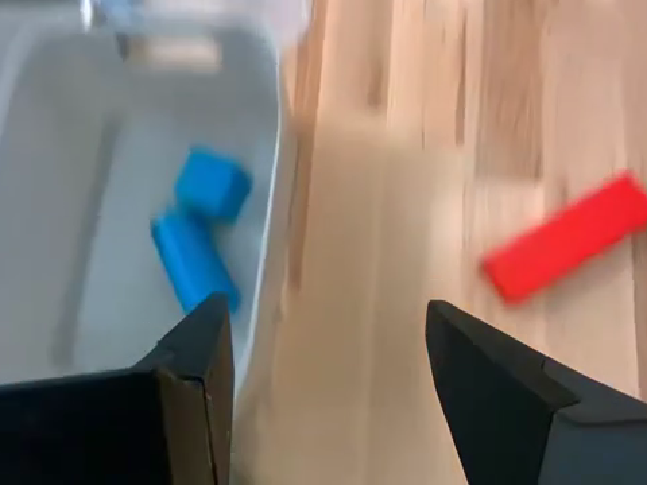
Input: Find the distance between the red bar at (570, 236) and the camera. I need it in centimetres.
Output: 22.3
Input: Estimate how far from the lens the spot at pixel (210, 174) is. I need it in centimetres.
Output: 24.2
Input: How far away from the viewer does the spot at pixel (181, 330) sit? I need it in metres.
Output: 0.078
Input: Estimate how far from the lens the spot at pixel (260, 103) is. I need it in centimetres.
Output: 27.0
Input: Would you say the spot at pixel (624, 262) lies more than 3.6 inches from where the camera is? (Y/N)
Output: Y
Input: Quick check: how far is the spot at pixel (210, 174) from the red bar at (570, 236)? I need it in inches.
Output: 7.6
